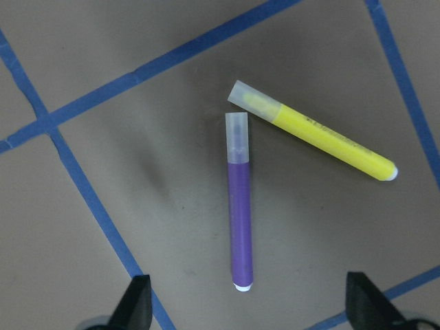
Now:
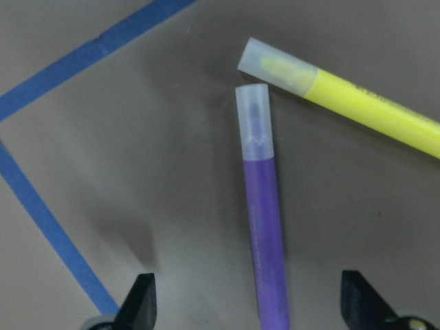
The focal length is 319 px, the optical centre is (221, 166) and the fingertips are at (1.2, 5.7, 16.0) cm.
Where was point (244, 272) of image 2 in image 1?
[223, 240]
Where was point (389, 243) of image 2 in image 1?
[327, 229]
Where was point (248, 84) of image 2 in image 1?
[234, 111]
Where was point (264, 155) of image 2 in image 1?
[242, 161]
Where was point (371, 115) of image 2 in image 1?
[316, 139]
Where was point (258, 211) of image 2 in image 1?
[235, 198]
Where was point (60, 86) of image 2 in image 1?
[105, 102]
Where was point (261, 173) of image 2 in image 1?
[239, 172]
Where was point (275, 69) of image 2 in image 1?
[252, 102]
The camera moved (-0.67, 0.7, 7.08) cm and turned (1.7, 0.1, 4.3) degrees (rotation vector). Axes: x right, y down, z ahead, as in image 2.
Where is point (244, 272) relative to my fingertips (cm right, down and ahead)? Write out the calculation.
Match in image 1: (223, 240)
Lens distortion: small
Without the rotation = (223, 240) rotated by (-1.7, -0.1, -4.3) degrees = (228, 250)
Shift in y = 250 - 272 = -22 px
Pixels from centre = 250 - 166 = 84 px
Depth = (focal length * move down - pixels from centre * move ahead) / shift = (319 * 0.7 - 84 * 7.08) / (-22) = (223.3 - 594.72) / (-22) = -371.42 / (-22) = 16.9 cm
Right of the camera = (x - centre x) * depth / focal length = (244 - 221) * 16.9 / 319 = 1.2 cm
Down from the camera = (y - centre y) * depth / focal length = (272 - 166) * 16.9 / 319 = 5.6 cm
From the fingertips = (right, down, depth) - fingertips = (1.2, 5.6, 16.9) - (1.2, 5.7, 16.0) = (0.0, -0.1, 0.9) cm
Between the fingers? maybe
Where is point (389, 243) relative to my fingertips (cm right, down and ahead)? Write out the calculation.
Match in image 1: (327, 229)
Lens distortion: small
Without the rotation = (327, 229) rotated by (-1.7, -0.1, -4.3) degrees = (332, 231)
Shift in x = 332 - 389 = -57 px
Pixels from centre = 332 - 221 = 111 px
Depth = (focal length * move right - pixels from centre * move ahead) / shift = (319 * (-0.67) - 111 * 7.08) / (-57) = (-213.73 - 785.88) / (-57) = -999.61 / (-57) = 17.5 cm
Right of the camera = (x - centre x) * depth / focal length = (389 - 221) * 17.5 / 319 = 9.2 cm
Down from the camera = (y - centre y) * depth / focal length = (243 - 166) * 17.5 / 319 = 4.2 cm
From the fingertips = (right, down, depth) - fingertips = (9.2, 4.2, 17.5) - (1.2, 5.7, 16.0) = (8.0, -1.5, 1.5) cm
Between the fingers? no
